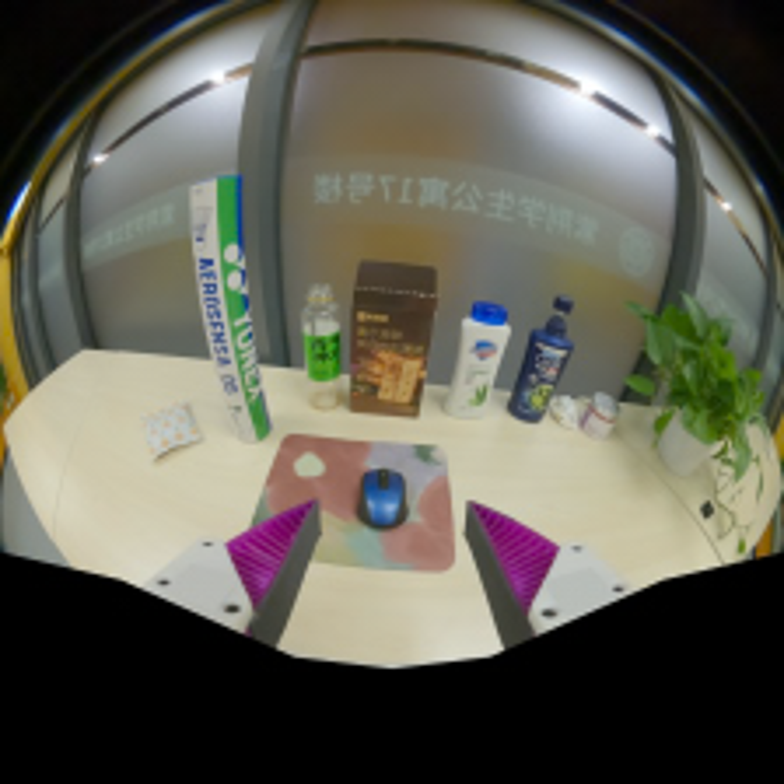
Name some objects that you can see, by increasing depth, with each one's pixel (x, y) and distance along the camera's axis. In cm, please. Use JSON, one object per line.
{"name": "shuttlecock tube", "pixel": [215, 204], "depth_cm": 23.7}
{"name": "blue computer mouse", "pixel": [383, 491], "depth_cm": 36.0}
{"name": "brown cardboard box", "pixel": [393, 302], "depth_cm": 40.7}
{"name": "small patterned packet", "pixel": [166, 428], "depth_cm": 41.1}
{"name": "colorful mouse pad", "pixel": [306, 467], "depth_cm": 42.0}
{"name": "clear plastic bottle", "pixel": [320, 320], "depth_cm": 43.2}
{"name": "white bottle with blue cap", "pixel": [488, 330], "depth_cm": 43.5}
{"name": "dark blue bottle", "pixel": [551, 351], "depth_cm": 44.6}
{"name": "small white jar", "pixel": [600, 414], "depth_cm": 47.9}

